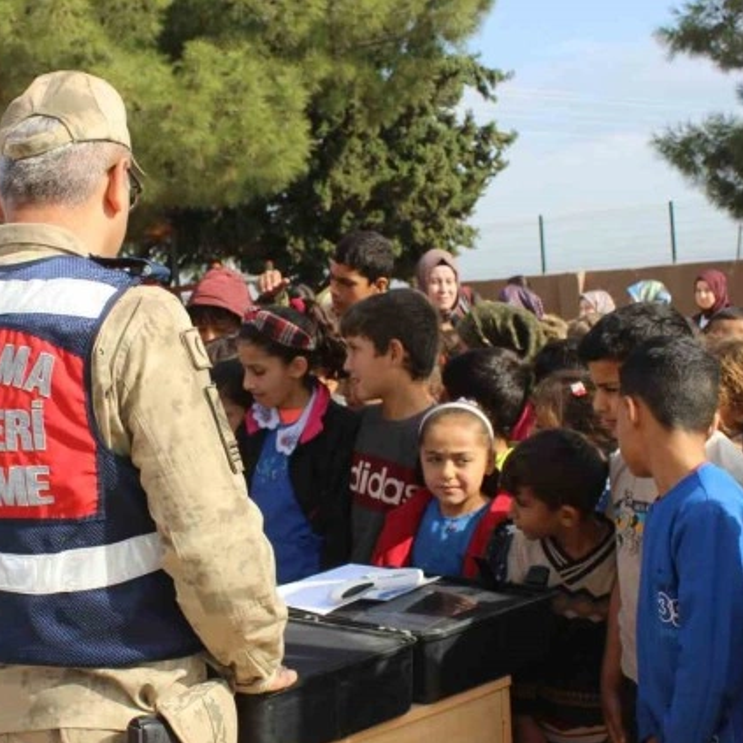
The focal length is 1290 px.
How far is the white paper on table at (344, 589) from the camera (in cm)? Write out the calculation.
Endpoints: (284, 602), (422, 570)
True span ≈ 33.7 cm
Apparent span = sqrt((422 - 284)^2 + (602 - 570)^2) = 142 px
Depth = focal length * true span / apparent span = 1290 * 33.7 / 142 = 306.1 cm
